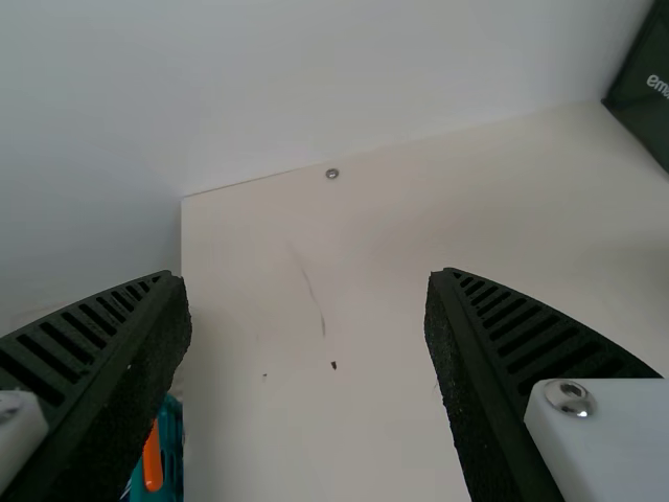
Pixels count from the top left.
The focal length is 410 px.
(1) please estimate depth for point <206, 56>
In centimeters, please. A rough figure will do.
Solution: approximately 33cm
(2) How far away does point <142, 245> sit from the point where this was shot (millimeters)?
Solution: approximately 499mm
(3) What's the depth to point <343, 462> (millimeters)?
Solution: approximately 297mm
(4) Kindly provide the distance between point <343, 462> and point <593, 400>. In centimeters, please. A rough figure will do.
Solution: approximately 27cm
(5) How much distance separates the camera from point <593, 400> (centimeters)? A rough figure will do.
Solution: approximately 7cm
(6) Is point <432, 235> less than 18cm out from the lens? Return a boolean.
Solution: false
